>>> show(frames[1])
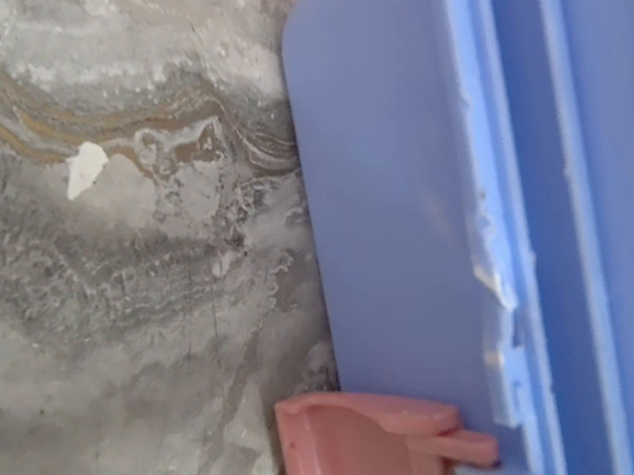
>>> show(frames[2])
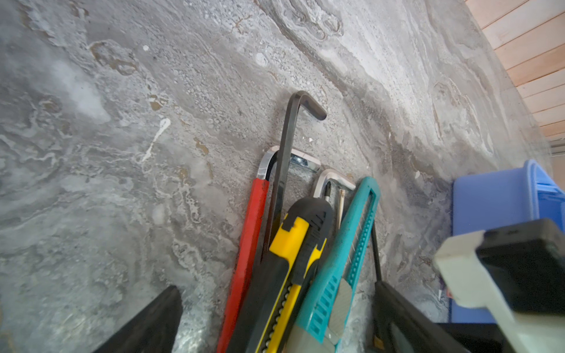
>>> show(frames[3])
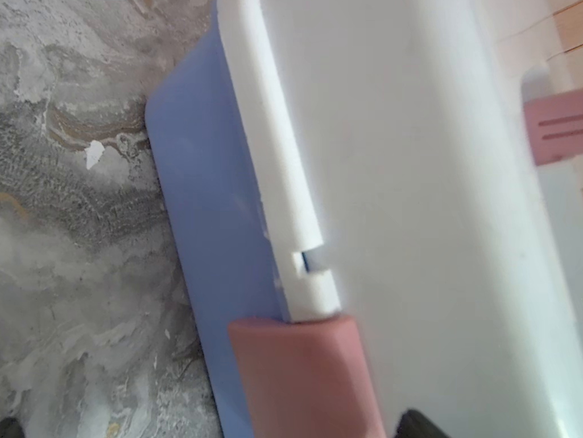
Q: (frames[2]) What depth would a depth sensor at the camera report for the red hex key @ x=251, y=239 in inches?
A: approximately 5.1 in
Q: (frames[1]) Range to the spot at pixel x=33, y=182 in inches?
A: approximately 4.6 in
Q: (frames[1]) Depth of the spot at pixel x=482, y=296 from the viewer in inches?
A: approximately 3.8 in
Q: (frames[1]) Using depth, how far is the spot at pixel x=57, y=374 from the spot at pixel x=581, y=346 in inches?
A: approximately 4.1 in
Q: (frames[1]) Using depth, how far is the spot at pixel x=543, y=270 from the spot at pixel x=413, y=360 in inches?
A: approximately 1.5 in
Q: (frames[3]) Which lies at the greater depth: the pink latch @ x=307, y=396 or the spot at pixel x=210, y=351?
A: the spot at pixel x=210, y=351
